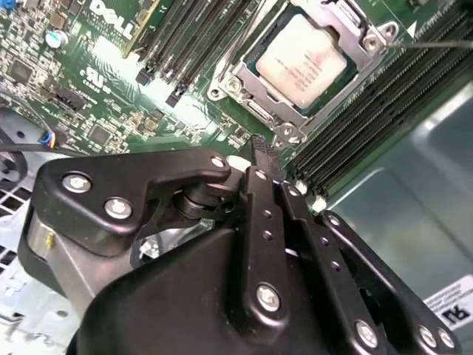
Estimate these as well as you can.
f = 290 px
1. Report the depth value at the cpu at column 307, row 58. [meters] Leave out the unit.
0.170
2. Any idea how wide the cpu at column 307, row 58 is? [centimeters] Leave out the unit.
4.3
